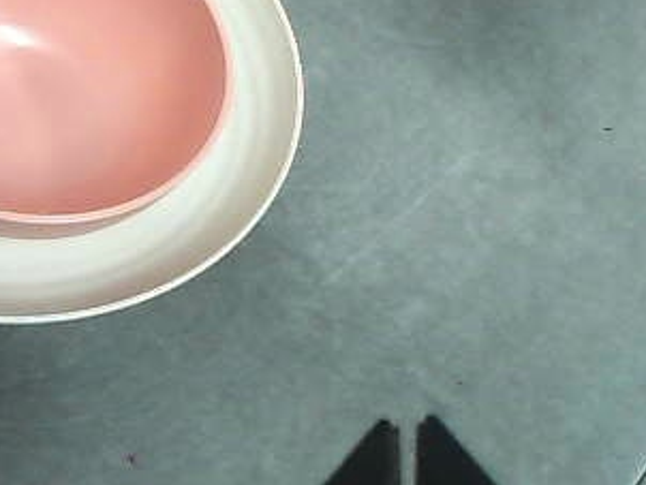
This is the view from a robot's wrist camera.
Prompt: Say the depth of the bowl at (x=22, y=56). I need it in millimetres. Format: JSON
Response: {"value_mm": 363}

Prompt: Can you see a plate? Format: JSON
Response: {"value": true}

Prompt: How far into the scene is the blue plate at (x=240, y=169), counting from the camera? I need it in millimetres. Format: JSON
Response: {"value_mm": null}

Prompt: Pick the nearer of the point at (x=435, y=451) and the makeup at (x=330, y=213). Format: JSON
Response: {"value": null}

